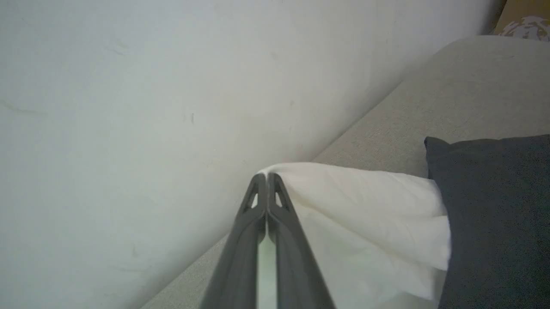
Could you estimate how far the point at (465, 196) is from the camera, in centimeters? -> 17.9 cm
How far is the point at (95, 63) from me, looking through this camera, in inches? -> 7.5 in
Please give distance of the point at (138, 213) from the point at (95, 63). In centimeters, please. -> 20.8 cm
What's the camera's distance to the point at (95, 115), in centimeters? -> 21.1 cm
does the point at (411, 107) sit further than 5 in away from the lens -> yes
